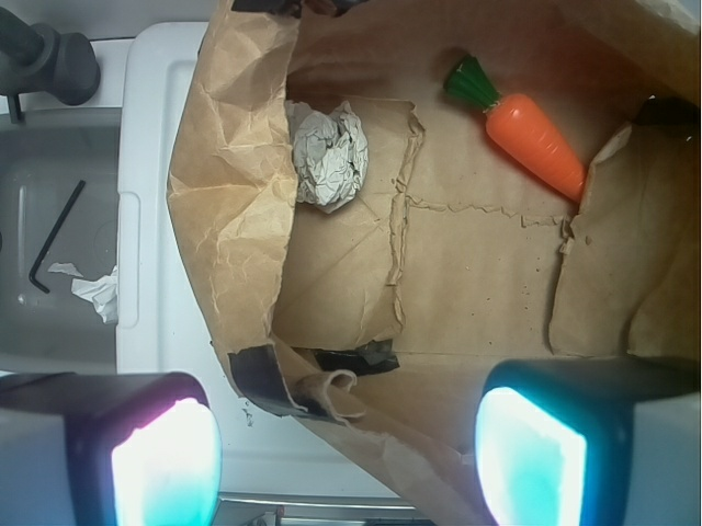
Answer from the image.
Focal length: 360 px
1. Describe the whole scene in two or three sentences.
A gripper with two brightly glowing fingertips hovers over an open brown paper container patched with black tape. Inside it are an orange toy-like carrot with a green top and a crumpled ball of paper. To the left are a white plastic surface and a grey bin-like area holding a thin black bent tool and some torn white scraps.
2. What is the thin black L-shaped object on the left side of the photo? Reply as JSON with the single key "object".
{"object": "Allen key"}
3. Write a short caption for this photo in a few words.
Gripper above an open brown paper container
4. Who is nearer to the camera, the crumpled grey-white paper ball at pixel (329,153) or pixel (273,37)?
That would be pixel (273,37).
